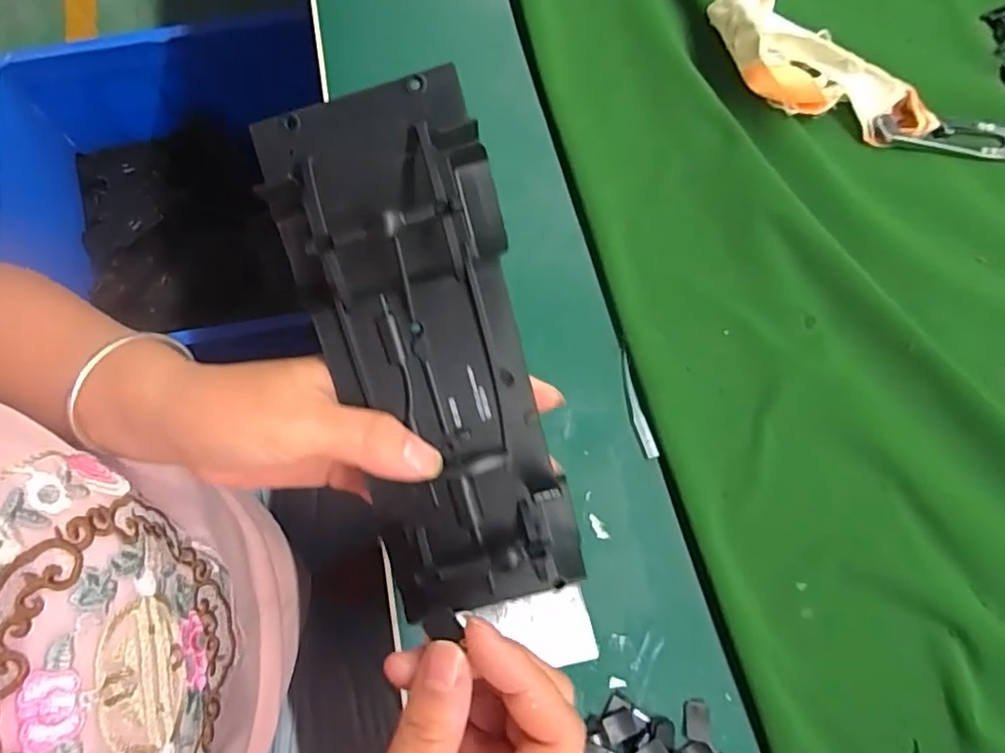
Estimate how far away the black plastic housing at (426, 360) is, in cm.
21.4
